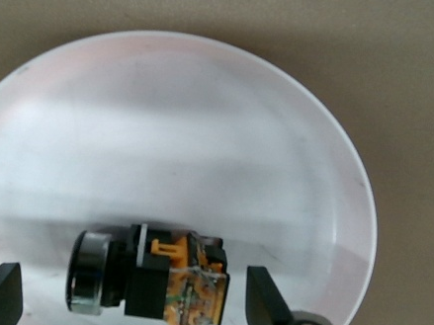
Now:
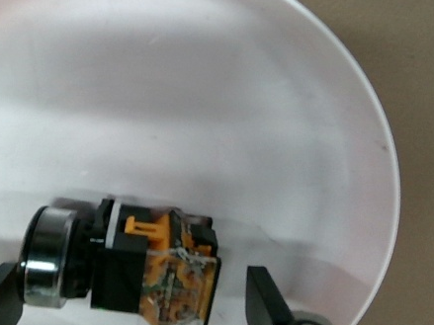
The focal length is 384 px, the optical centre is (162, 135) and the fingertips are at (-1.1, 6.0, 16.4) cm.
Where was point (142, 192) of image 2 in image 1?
[164, 215]
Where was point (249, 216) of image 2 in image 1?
[253, 237]
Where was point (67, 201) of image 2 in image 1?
[103, 225]
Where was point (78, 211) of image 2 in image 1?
[112, 235]
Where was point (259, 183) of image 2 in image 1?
[261, 209]
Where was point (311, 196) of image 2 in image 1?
[305, 219]
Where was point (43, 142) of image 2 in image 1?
[82, 176]
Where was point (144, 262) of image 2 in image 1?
[167, 278]
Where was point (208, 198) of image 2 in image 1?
[218, 221]
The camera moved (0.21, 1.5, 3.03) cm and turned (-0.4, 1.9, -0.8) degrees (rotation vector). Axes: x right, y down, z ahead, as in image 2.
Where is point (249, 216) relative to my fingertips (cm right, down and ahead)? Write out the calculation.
Match in image 1: (253, 237)
Lens distortion: small
With the camera's turn undone = (253, 237) rotated by (0.4, -1.9, 0.8) degrees = (238, 235)
Disparity in y = 235 - 216 = 19 px
Pixels from centre = 235 - 135 = 100 px
Depth = (focal length × move down - pixels from centre × move ahead) / disparity = (384 × 1.5 - 100 × 3.03) / 19 = (576 - 303) / 19 = 273 / 19 = 14.4 cm
Right of the camera = (x - centre x) × depth / focal length = (249 - 162) × 14.4 / 384 = 3.3 cm
Down from the camera = (y - centre y) × depth / focal length = (216 - 135) × 14.4 / 384 = 3.0 cm
From the fingertips = (right, down, depth) - fingertips = (3.3, 3.0, 14.4) - (-1.1, 6.0, 16.4) = (4.4, -3.0, -2.0) cm
Between the fingers? no
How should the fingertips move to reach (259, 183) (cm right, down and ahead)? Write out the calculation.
Match in image 1: (261, 209)
Lens distortion: small
With the camera's turn undone = (261, 209) rotated by (0.4, -1.9, 0.8) degrees = (246, 207)
Disparity in y = 207 - 183 = 24 px
Pixels from centre = 207 - 135 = 72 px
Depth = (focal length × move down - pixels from centre × move ahead) / disparity = (384 × 1.5 - 72 × 3.03) / 24 = (576 - 218.16) / 24 = 357.84 / 24 = 14.9 cm
Right of the camera = (x - centre x) × depth / focal length = (259 - 162) × 14.9 / 384 = 3.8 cm
Down from the camera = (y - centre y) × depth / focal length = (183 - 135) × 14.9 / 384 = 1.9 cm
From the fingertips = (right, down, depth) - fingertips = (3.8, 1.9, 14.9) - (-1.1, 6.0, 16.4) = (4.9, -4.1, -1.5) cm
Between the fingers? no
